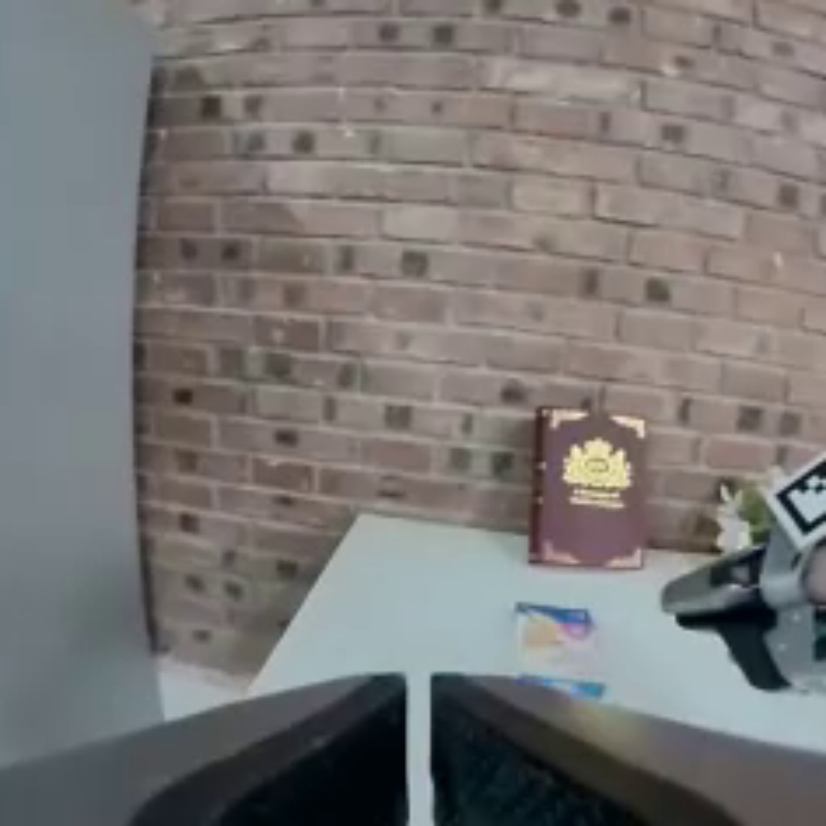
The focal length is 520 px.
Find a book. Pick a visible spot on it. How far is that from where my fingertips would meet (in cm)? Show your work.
Where the fingertips would meet: pixel (443, 649), depth ≈ 11.0 cm
Book: pixel (593, 491), depth ≈ 71.0 cm
Forward = object depth - fingertip depth = 71.0 - 11.0 = 60.0 cm
Right of the fingertips ≈ 25.2 cm
Down from the fingertips ≈ 6.5 cm
Straight-line distance = sqrt(forward^2 + right^2 + down^2) = sqrt(60.0^2 + 25.2^2 + 6.5^2) = 65.4 cm
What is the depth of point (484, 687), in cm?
9.3
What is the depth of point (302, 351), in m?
0.813
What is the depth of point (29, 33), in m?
0.444
